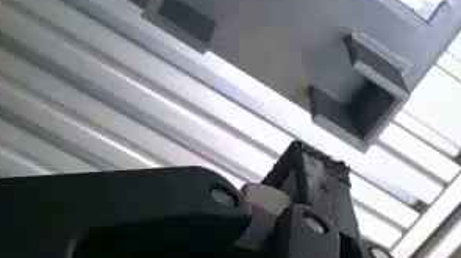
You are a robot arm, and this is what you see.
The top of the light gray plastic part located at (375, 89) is 0.045 m above the table.
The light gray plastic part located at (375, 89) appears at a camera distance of 0.321 m.
